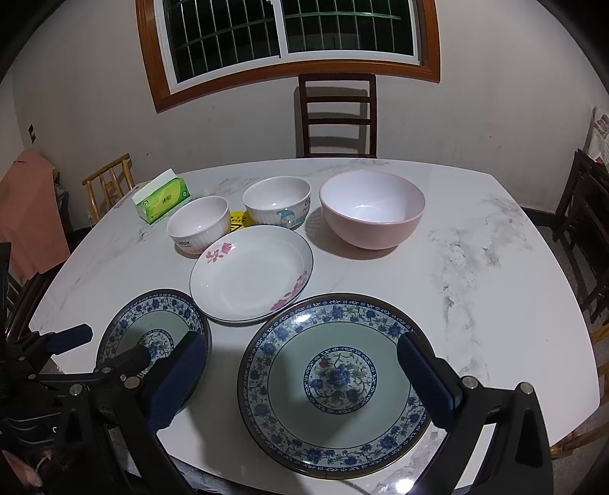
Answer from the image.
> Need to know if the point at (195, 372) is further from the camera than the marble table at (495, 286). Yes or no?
no
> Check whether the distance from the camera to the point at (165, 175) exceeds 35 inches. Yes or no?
no
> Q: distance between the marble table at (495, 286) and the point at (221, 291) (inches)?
Going straight from the marble table at (495, 286) to the point at (221, 291) covers 15.9 inches.
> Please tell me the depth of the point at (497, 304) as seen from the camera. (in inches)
The z-distance from the camera to the point at (497, 304) is 9.4 inches.
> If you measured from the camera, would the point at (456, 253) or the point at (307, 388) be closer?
Comparing the point at (456, 253) and the point at (307, 388), the smaller distance from the camera belongs to the point at (307, 388).
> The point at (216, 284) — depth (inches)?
The camera sees the point at (216, 284) at a depth of 12.6 inches.
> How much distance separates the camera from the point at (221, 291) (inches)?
The camera sees the point at (221, 291) at a depth of 12.3 inches.
